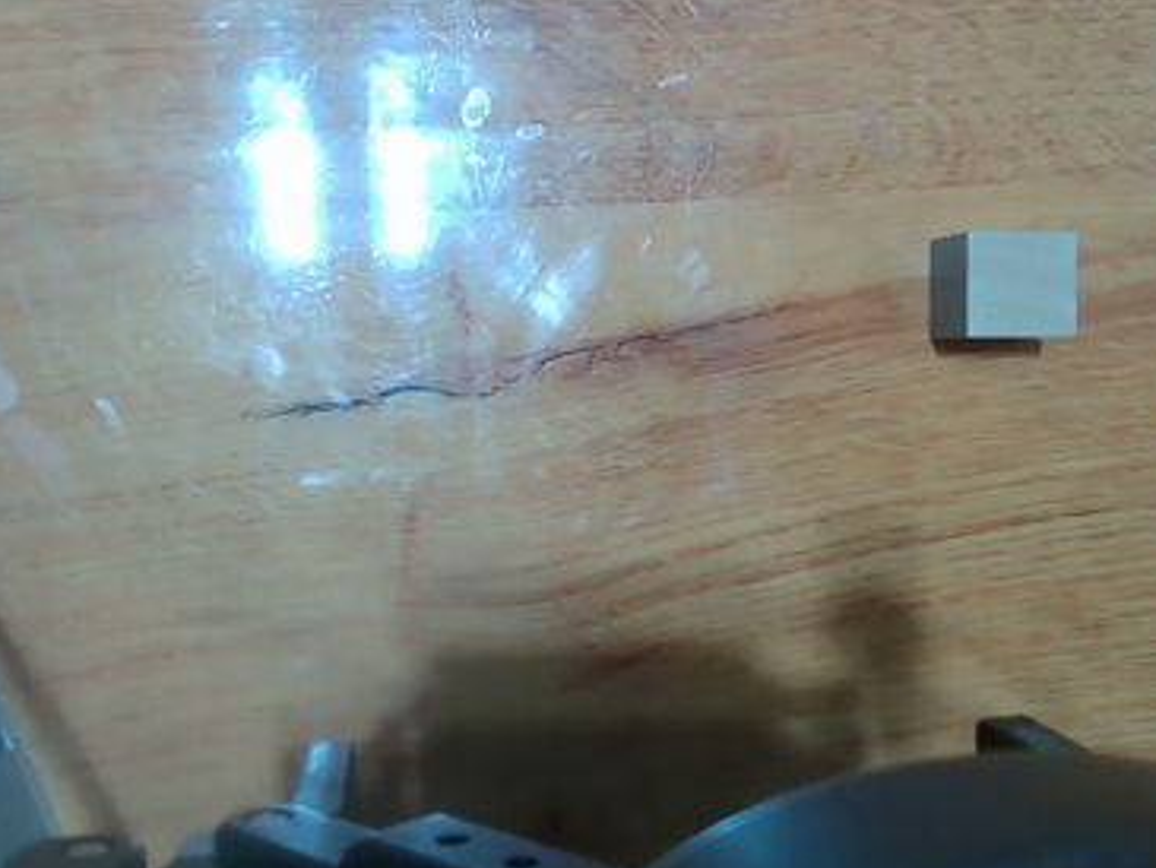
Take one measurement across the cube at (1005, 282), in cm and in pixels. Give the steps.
Physical span: about 3.0 cm
Opposite edges: (1005, 232), (1005, 340)
Span in the image = 340 - 232 = 108 px
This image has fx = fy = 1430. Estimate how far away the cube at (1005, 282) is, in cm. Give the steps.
Distance = focal length * physical span / span in the image = 1430 * 3.0 / 108 = 39.7 cm
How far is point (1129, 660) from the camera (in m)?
0.429
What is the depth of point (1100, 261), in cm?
42.5
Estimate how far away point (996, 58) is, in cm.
42.3
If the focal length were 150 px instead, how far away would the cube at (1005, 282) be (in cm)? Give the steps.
Distance = focal length * physical span / span in the image = 150 * 3.0 / 108 = 4.2 cm
